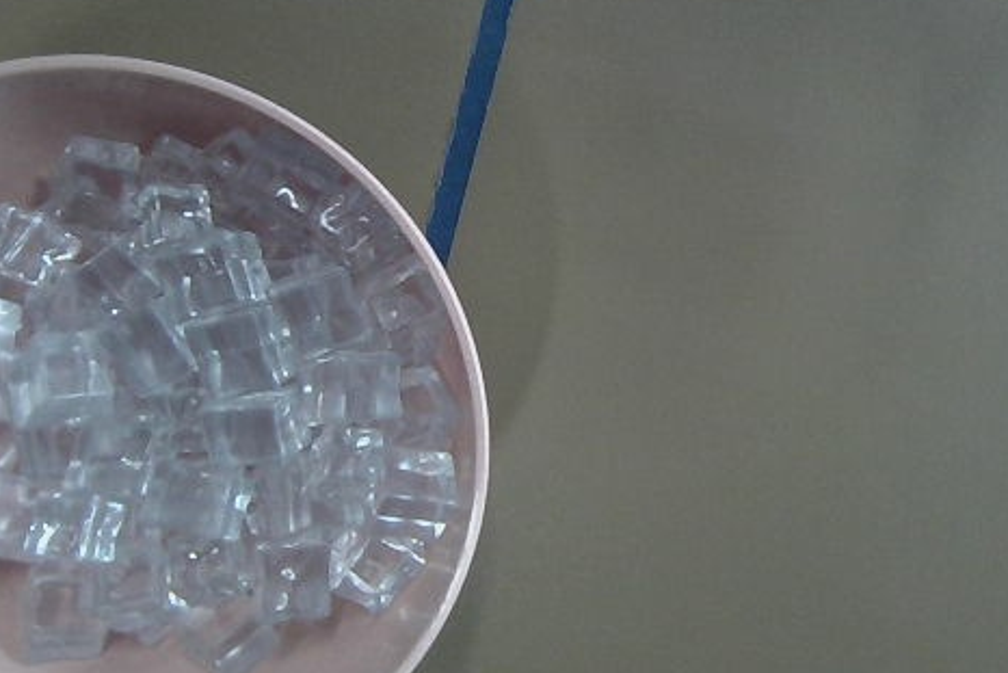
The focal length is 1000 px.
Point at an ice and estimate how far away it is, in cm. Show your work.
Position in the image: (63, 630)
Opposite edges: (22, 613), (94, 613)
Size in the image = 94 − 22 = 72 px
Physical size ≈ 2.2 cm
Distance = focal length × physical size / size in the image = 1000 × 2.2 / 72 = 30.6 cm
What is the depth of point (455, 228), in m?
0.355
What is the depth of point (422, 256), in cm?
26.6
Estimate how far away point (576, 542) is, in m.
0.367
